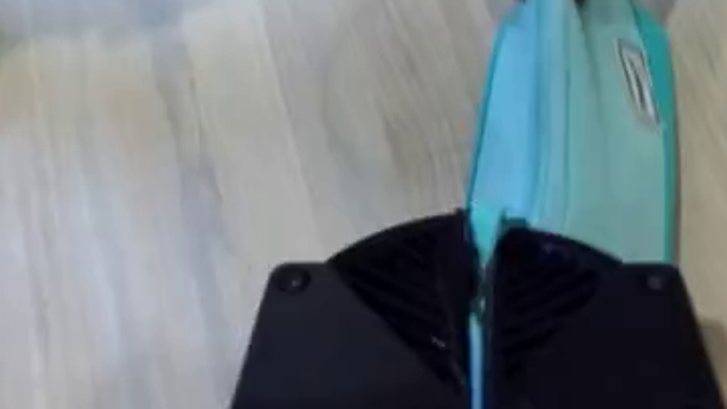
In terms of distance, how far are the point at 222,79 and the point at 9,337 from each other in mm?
174

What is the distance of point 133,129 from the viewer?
406mm

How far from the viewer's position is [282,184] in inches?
14.45

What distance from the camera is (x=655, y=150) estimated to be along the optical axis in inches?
10.12

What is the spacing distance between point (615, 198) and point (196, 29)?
257 mm

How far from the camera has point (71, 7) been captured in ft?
1.431

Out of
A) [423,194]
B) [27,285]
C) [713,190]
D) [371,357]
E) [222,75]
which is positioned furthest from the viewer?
[27,285]

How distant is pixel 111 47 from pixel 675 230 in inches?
12.20

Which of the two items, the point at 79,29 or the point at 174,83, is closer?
the point at 174,83

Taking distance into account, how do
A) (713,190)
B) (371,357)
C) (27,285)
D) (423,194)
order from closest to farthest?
(371,357)
(713,190)
(423,194)
(27,285)

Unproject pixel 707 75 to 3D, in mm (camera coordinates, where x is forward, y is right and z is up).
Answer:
(296, 147, 55)

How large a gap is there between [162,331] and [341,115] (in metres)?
0.137

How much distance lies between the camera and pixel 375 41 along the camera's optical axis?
358mm

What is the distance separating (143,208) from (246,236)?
2.43 inches

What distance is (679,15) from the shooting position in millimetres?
304

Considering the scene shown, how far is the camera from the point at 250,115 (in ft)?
1.245

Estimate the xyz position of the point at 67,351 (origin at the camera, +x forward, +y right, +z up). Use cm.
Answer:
(40.0, -14.6, -7.3)

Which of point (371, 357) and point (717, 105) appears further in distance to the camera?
point (717, 105)

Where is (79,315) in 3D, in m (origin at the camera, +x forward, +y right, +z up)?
(0.401, -0.141, -0.055)

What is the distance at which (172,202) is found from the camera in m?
0.390

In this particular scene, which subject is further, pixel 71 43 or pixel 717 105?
pixel 71 43

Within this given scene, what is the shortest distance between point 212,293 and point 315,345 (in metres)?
0.243

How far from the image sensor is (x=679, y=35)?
30.3 cm
